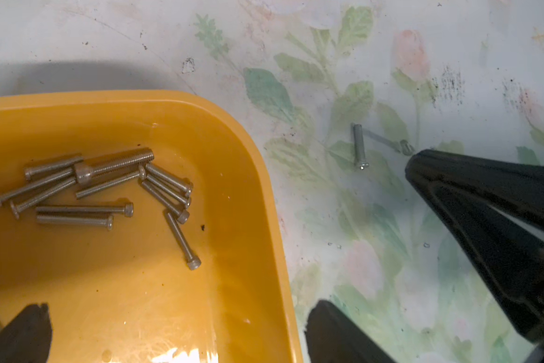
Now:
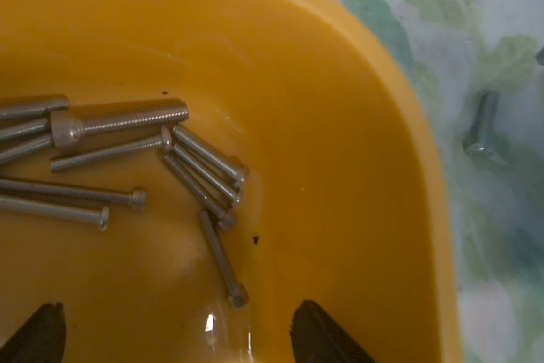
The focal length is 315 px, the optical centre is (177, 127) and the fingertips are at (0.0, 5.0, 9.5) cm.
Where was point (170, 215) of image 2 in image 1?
[149, 216]
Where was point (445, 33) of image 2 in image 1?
[311, 86]
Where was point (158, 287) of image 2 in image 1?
[146, 261]
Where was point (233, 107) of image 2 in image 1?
[179, 149]
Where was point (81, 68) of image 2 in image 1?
[90, 137]
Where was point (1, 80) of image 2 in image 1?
[45, 149]
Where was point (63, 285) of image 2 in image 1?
[88, 265]
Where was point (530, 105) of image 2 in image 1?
[373, 124]
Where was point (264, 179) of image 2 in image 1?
[203, 190]
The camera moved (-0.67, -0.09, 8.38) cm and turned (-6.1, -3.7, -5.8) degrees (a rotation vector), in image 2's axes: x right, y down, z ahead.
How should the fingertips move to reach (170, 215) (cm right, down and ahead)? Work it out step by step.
Same point in image 1: (149, 216)
Lens distortion: small, but non-square pixels can throw off triangulation
Depth ≈ 11.8 cm
Right of the camera ≈ -0.2 cm
Down from the camera ≈ 3.1 cm
Offset = (right, down, depth) − fingertips = (-0.2, 3.1, 11.8) − (0.0, 5.0, 9.5) = (-0.2, -1.9, 2.3) cm
Would closing now pinch that exact spot? no
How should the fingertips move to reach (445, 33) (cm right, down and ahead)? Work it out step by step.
Same point in image 1: (311, 86)
Lens distortion: small
Corrected for the turn = (311, 86) rotated by (6.1, 3.7, 5.8) degrees = (344, 65)
Disparity in x = 344 − 445 = -101 px
Pixels from centre = 344 − 177 = 167 px
Depth = (focal length × move right − pixels from centre × move ahead) ÷ disparity = (315 × (-0.67) − 167 × 8.38) ÷ (-101) = (-211.05 − 1399.46) ÷ (-101) = -1610.51 ÷ (-101) = 15.9 cm
Right of the camera ≈ 13.6 cm
Down from the camera ≈ -4.5 cm
Offset = (right, down, depth) − fingertips = (13.6, -4.5, 15.9) − (0.0, 5.0, 9.5) = (13.6, -9.5, 6.4) cm
Would closing now pinch that exact spot? no
